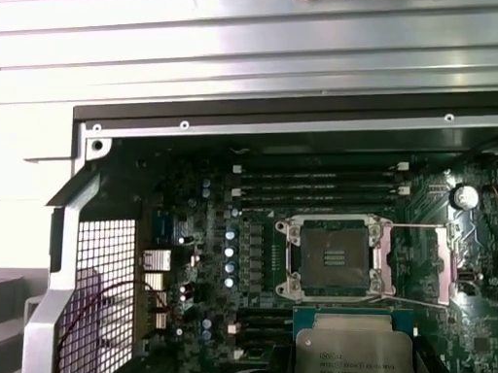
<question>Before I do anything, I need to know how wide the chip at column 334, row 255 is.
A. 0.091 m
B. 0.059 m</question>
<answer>B</answer>
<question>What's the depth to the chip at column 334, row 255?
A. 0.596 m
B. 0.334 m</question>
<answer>B</answer>
